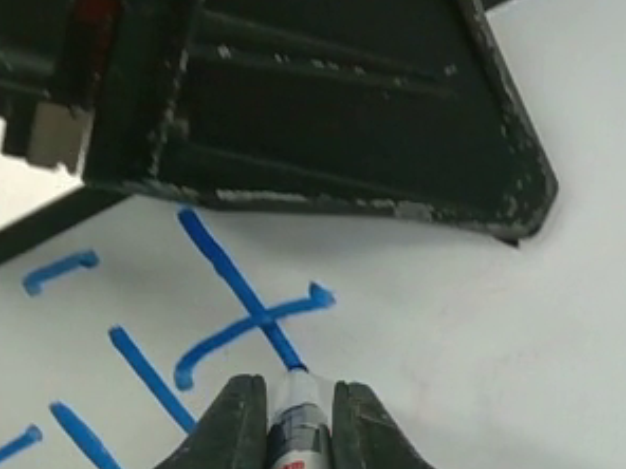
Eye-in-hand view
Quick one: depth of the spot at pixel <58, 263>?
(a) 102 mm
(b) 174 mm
(b) 174 mm

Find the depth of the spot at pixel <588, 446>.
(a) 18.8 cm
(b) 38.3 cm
(a) 18.8 cm

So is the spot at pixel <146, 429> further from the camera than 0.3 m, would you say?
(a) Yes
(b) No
(b) No

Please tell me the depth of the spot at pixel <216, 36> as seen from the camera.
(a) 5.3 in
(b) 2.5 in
(a) 5.3 in

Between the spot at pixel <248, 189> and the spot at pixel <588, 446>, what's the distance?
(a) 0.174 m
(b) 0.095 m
(b) 0.095 m

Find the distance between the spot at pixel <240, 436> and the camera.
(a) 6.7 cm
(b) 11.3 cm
(b) 11.3 cm

